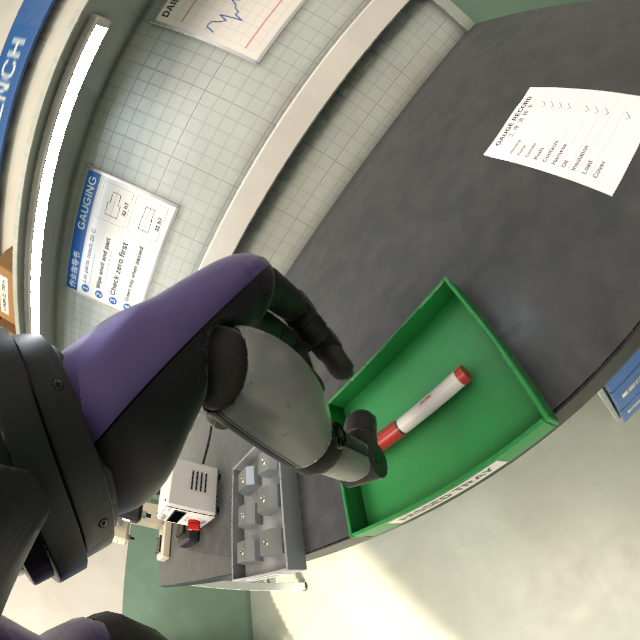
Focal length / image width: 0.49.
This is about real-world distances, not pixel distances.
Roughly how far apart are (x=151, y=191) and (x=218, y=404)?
802mm

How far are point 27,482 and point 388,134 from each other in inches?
32.64

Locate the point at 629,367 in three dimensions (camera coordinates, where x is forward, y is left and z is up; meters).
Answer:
(0.268, -0.420, -0.064)

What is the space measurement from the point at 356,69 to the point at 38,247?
0.924 meters

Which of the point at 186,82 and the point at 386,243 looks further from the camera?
the point at 186,82

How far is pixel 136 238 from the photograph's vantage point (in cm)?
76.5

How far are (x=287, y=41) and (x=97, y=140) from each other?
0.548 m

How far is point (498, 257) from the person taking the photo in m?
0.278

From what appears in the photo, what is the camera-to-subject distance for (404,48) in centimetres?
54.6

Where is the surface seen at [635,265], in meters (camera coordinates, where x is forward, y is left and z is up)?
(0.145, -0.239, 0.041)

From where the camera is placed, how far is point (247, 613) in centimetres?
160.7

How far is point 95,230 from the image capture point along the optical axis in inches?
28.43

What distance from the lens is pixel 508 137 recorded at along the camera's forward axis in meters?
0.307

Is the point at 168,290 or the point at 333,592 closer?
the point at 168,290

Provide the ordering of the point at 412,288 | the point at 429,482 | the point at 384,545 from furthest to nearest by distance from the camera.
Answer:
the point at 384,545 > the point at 412,288 > the point at 429,482

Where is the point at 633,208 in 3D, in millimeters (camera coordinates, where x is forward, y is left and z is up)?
(150, -260, 92)

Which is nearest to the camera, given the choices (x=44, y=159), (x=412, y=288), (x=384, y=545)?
(x=412, y=288)

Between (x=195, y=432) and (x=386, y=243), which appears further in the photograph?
(x=195, y=432)

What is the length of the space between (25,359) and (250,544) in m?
0.512

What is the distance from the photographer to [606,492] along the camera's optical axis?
1.713ft

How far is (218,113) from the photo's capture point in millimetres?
611

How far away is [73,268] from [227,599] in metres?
2.483

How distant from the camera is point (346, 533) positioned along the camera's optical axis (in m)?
0.300
